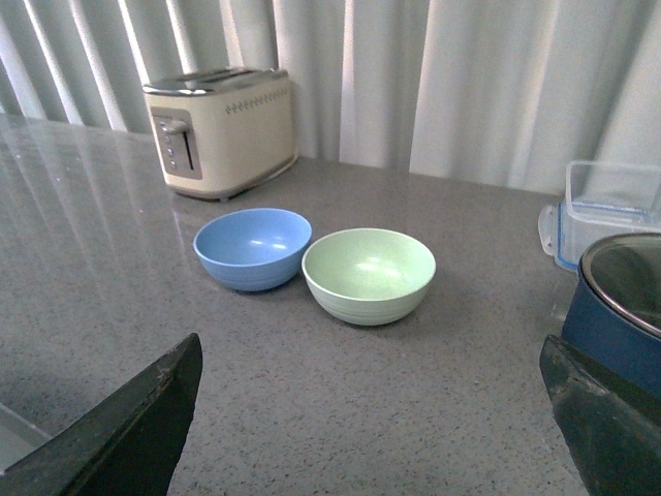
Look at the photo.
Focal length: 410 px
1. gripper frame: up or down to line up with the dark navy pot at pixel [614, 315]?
Down.
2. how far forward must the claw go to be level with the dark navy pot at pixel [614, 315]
6.4 in.
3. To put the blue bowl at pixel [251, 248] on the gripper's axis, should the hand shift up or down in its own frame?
Down.
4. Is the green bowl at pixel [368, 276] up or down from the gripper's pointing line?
Down.
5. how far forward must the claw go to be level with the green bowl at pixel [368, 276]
12.9 in.
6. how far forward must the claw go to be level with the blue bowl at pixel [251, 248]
15.3 in.
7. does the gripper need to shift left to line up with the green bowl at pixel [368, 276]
No.
